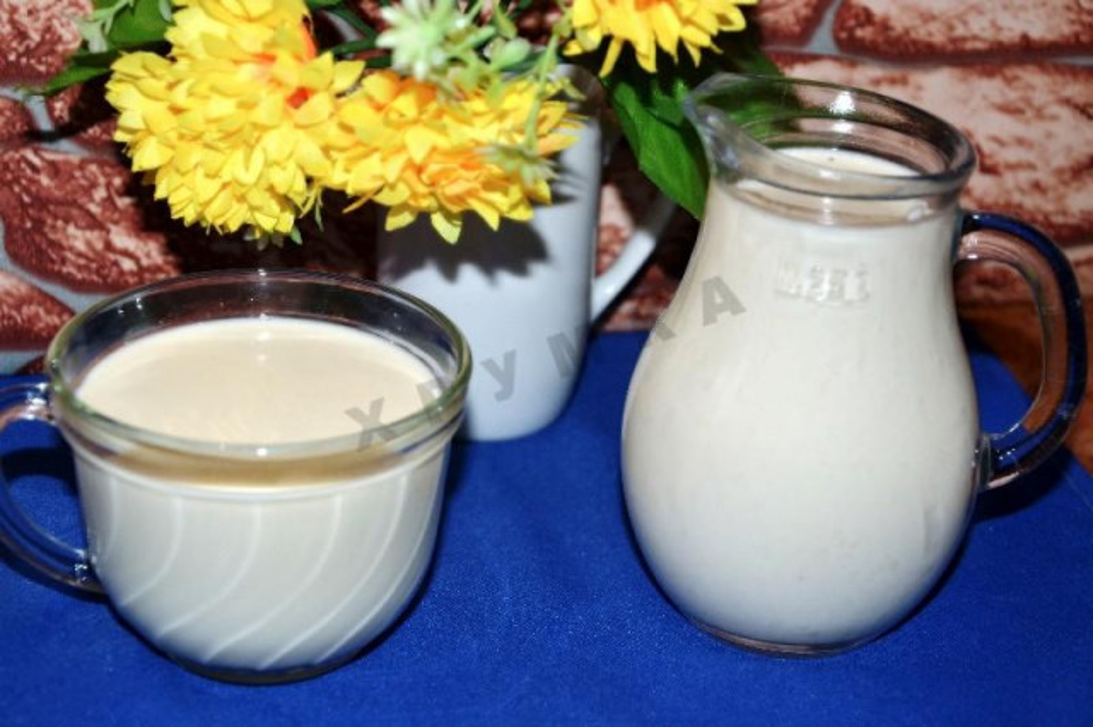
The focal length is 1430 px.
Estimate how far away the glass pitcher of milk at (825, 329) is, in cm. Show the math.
Edges: (843, 85), (843, 649)
True span ≈ 24.1 cm
Apparent span = 649 − 85 = 564 px
Distance = focal length × true span / apparent span = 1430 × 24.1 / 564 = 61.1 cm
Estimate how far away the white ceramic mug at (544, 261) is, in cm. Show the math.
Edges: (595, 111), (471, 438)
True span ≈ 18.8 cm
Apparent span = √((595 − 471)² + (438 − 111)²) = 350 px
Distance = focal length × true span / apparent span = 1430 × 18.8 / 350 = 76.8 cm
